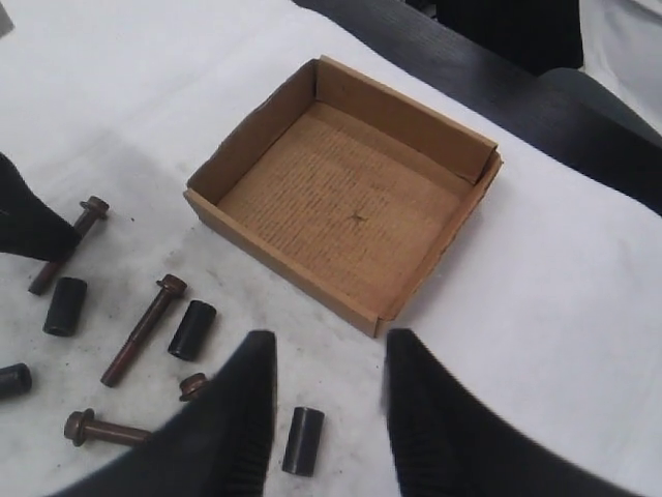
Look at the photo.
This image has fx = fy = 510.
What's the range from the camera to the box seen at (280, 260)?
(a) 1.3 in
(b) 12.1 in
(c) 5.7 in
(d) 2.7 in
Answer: (b)
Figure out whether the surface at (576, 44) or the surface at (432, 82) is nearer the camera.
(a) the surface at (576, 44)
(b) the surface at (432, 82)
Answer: (b)
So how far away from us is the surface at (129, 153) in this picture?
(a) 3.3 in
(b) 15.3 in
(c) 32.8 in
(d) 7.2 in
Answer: (b)
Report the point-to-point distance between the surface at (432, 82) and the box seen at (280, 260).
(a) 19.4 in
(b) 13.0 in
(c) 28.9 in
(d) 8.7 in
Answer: (d)
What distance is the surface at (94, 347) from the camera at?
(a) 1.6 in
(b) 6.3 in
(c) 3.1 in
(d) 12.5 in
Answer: (d)
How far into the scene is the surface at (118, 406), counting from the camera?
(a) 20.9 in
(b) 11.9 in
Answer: (b)
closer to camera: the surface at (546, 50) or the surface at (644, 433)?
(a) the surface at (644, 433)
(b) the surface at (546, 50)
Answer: (a)
